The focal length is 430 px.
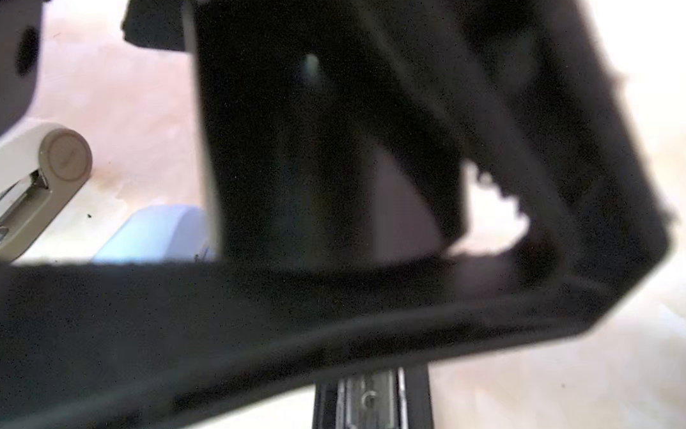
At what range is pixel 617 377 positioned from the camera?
125 millimetres

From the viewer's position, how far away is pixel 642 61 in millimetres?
227

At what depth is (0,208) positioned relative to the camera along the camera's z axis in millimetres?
192

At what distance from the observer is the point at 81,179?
22.0 cm

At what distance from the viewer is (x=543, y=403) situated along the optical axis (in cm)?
12.3

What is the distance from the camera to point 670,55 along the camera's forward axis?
225mm

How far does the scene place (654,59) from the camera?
226 millimetres

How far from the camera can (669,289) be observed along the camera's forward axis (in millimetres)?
141

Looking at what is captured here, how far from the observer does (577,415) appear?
0.119 m
